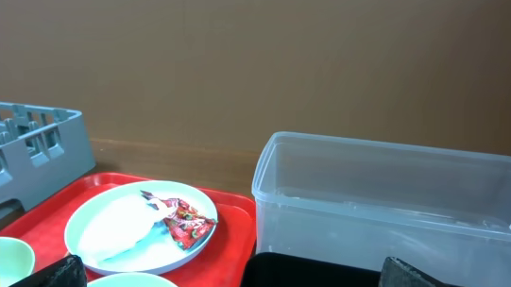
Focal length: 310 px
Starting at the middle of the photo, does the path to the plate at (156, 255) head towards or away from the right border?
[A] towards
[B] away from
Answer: [B]
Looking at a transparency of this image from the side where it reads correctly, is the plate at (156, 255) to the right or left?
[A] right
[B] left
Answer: [B]
